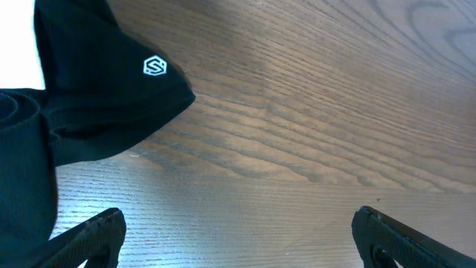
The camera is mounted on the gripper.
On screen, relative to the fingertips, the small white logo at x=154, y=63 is higher.
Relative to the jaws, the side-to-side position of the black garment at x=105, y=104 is 9.6 cm to the left.
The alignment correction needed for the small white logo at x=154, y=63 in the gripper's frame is 6.7 cm to the left and 3.9 cm up.
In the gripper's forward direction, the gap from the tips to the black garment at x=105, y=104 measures 9.4 cm.
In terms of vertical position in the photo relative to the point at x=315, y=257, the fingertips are further up.
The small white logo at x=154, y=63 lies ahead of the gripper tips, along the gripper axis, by 12.4 cm.
